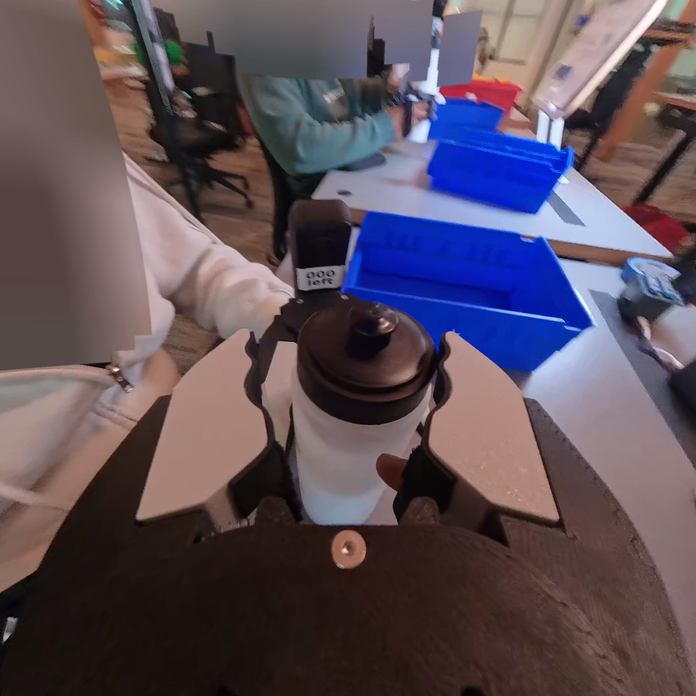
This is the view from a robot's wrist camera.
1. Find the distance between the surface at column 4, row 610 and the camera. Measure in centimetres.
24.1 cm
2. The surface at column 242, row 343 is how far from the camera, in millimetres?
112 mm
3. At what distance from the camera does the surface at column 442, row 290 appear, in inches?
20.2 in
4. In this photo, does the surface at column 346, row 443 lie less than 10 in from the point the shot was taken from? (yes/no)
yes
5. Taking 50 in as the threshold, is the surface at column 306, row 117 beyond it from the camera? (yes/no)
no
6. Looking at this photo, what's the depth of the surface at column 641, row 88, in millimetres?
3478 mm
